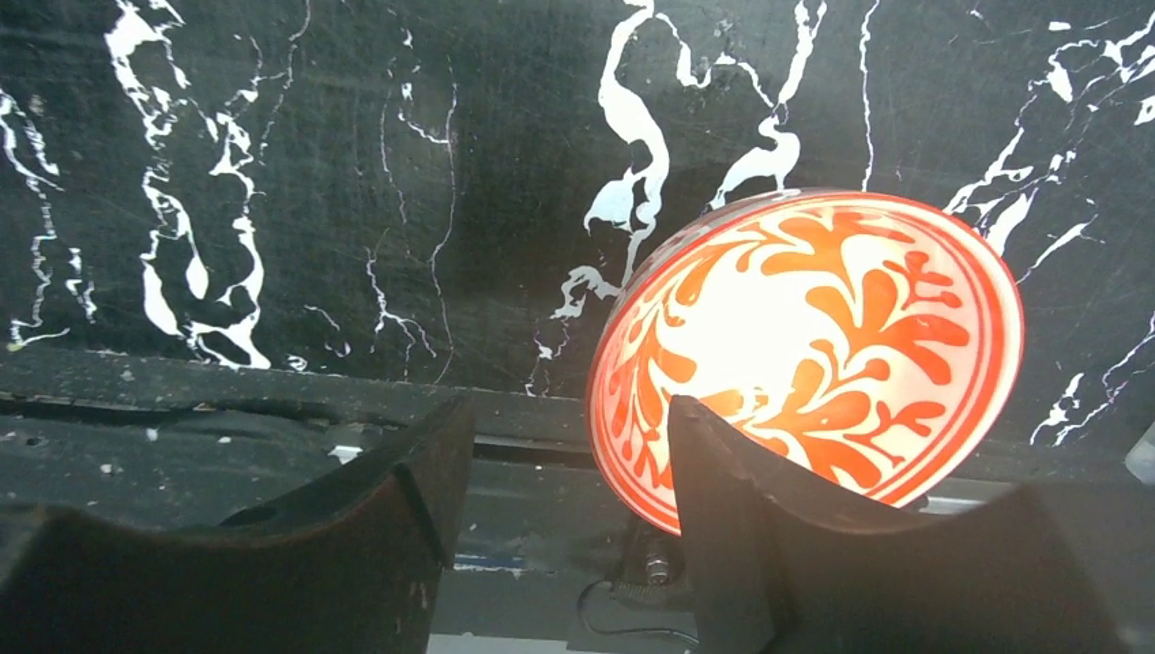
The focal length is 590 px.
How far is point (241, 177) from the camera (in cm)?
17.8
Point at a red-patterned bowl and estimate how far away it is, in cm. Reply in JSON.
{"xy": [820, 312], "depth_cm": 19.2}
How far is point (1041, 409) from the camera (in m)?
0.240
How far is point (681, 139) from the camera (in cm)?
17.9
